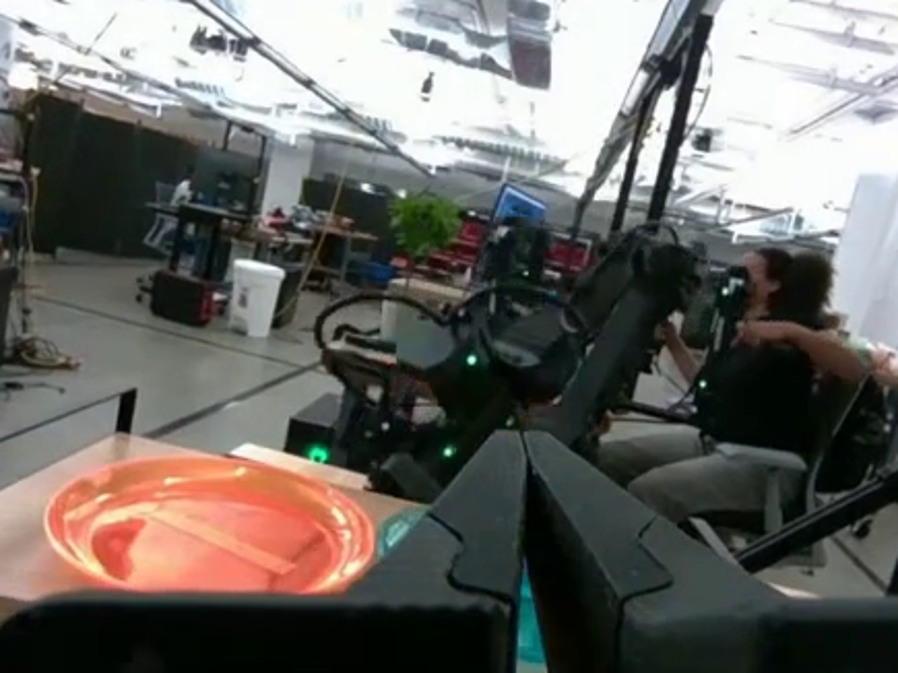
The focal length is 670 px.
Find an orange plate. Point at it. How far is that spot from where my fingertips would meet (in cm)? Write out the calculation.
Where the fingertips would meet: at (528, 462), depth ≈ 11.0 cm
Orange plate: at (166, 523), depth ≈ 35.7 cm
Ahead = object depth − fingertip depth = 35.7 − 11.0 = 24.7 cm
Right of the fingertips ≈ -17.2 cm
Down from the fingertips ≈ 7.6 cm
Straight-line distance = √(ahead² + right² + down²) = √(24.7² + (-17.2)² + 7.6²) = 31.0 cm
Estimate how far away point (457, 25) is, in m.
4.743
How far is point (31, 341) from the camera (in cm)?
363.9
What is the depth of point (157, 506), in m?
0.370
